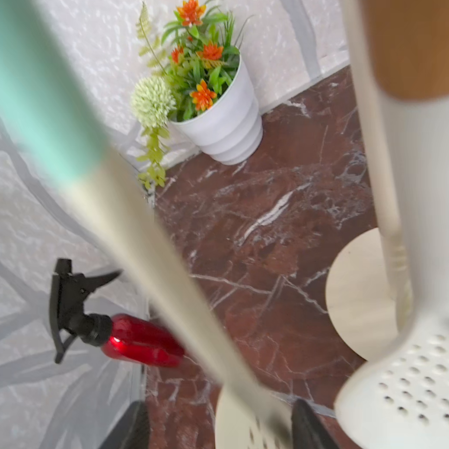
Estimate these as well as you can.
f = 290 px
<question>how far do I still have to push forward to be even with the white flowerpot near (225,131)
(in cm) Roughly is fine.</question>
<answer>37</answer>
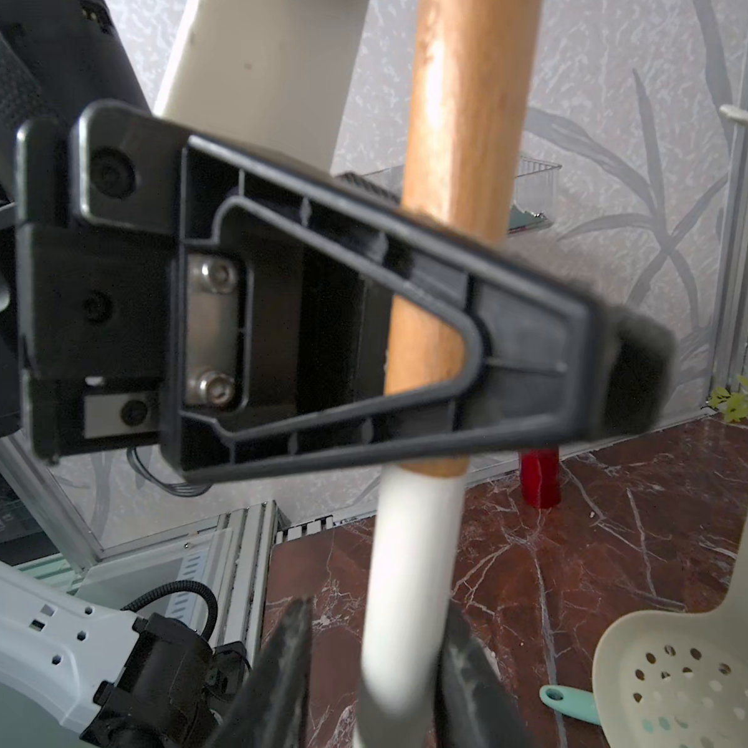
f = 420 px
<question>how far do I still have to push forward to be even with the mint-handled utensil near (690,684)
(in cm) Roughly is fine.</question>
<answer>8</answer>
